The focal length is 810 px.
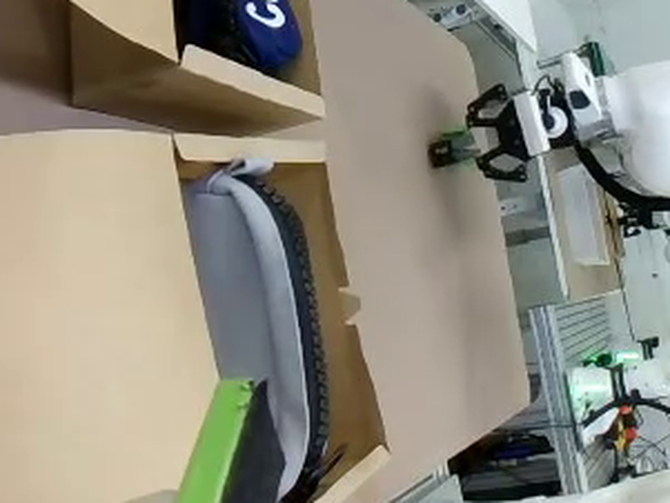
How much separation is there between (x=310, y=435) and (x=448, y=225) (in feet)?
1.966

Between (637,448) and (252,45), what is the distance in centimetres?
248.4

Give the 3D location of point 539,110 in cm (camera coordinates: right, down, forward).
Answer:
(24.8, -17.1, 95.0)

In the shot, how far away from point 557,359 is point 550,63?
79.4 centimetres

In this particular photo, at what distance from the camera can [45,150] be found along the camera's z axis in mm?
350

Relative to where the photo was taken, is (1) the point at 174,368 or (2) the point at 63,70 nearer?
(1) the point at 174,368

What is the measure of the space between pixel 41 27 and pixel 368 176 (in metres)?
0.447

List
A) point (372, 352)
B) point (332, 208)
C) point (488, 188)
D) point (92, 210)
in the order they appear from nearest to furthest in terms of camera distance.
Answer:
point (92, 210)
point (332, 208)
point (372, 352)
point (488, 188)

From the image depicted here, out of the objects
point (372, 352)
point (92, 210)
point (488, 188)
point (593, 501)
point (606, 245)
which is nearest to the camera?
point (92, 210)

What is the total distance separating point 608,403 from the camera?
2290 millimetres

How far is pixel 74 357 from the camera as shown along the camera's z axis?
348 millimetres

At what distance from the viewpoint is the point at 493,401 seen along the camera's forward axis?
3.515 ft

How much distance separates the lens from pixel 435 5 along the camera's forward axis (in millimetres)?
1563

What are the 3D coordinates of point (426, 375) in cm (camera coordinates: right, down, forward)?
(9.9, 13.9, 89.3)

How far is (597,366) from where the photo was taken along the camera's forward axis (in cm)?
234.3

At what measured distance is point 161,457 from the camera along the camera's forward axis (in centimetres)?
37.8

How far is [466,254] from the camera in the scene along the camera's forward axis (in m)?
1.081

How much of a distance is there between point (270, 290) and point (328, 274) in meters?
0.138

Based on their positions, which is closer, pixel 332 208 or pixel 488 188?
pixel 332 208

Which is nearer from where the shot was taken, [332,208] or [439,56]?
[332,208]

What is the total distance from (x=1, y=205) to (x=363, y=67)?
614 millimetres

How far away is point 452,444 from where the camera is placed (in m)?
0.925

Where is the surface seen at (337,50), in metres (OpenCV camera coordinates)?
(0.000, -0.211, 0.836)
